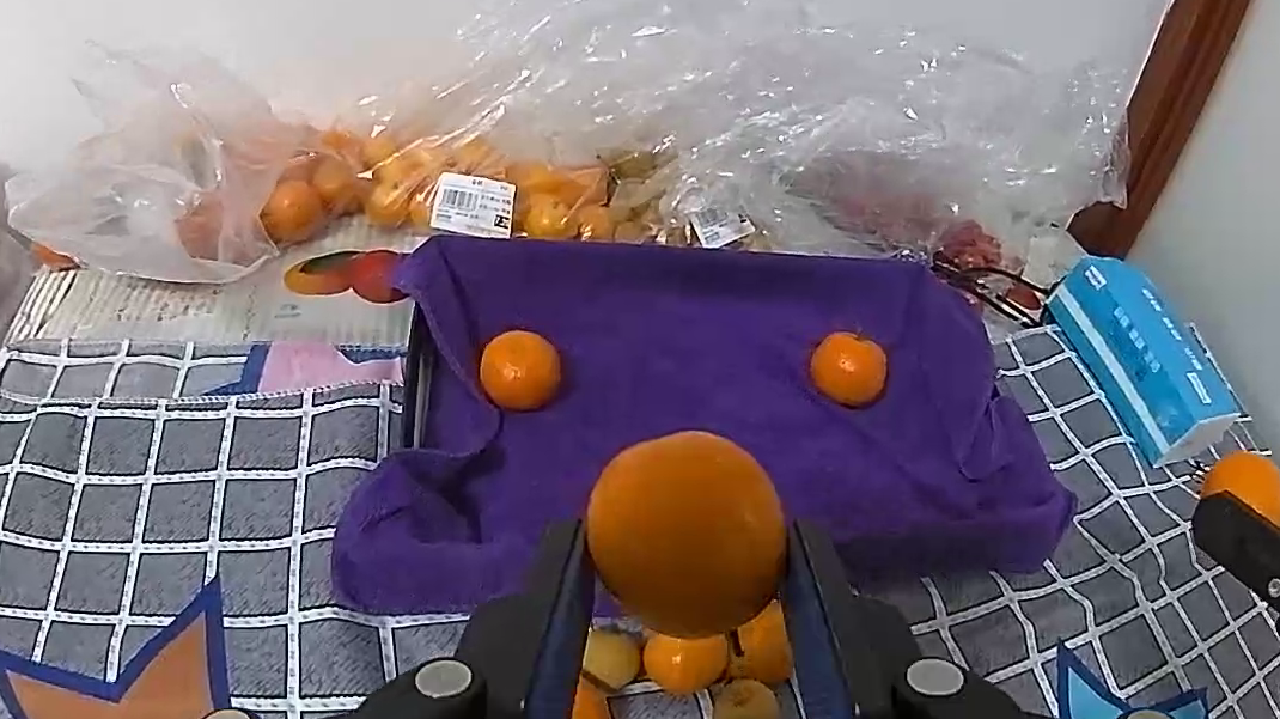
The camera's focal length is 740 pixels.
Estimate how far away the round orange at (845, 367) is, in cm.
41.2
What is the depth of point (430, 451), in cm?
29.4
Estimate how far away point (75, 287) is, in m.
0.350
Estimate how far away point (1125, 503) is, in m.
0.390
